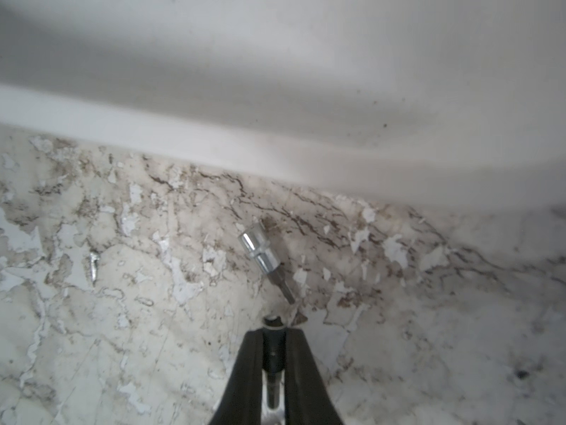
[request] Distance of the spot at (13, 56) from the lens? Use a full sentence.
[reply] In camera coordinates, the spot at (13, 56) has a depth of 9.5cm.
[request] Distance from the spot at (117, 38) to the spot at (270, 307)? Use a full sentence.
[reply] In the real scene, the spot at (270, 307) and the spot at (117, 38) are separated by 12.4cm, point to point.
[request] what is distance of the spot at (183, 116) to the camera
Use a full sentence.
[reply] Seen from the camera, the spot at (183, 116) lies at a depth of 9.8cm.
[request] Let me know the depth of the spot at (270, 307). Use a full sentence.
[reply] Along the camera's viewing axis, the spot at (270, 307) is 10.4cm out.
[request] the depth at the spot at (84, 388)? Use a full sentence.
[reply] As far as I can tell, the spot at (84, 388) is 11.2cm from the camera.
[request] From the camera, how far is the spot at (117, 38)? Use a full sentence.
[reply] The spot at (117, 38) sits 9.4cm from the camera.
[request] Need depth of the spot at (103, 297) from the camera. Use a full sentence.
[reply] The camera is separated from the spot at (103, 297) by 10.7cm.
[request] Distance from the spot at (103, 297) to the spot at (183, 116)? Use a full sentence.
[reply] Between the spot at (183, 116) and the spot at (103, 297), the distance is 8.7cm.
